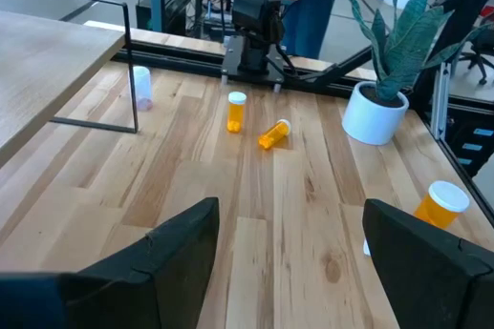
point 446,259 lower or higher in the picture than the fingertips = Lower
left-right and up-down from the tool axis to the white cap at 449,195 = Right 21 cm, down 11 cm
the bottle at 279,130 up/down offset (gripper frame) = Down 7 cm
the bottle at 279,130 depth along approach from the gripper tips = 39 cm
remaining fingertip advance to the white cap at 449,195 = 24 cm
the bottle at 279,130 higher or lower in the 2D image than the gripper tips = Higher
